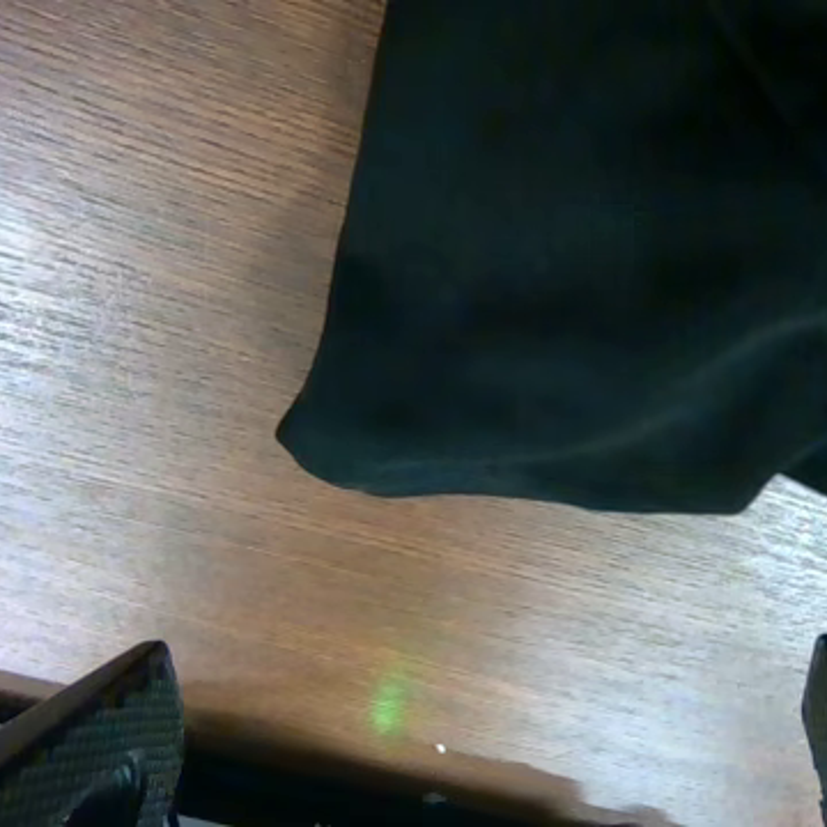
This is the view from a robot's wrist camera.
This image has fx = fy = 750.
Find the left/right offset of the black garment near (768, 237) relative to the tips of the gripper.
right by 44mm
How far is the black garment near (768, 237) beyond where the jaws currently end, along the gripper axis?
48mm
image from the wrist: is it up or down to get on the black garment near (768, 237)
up
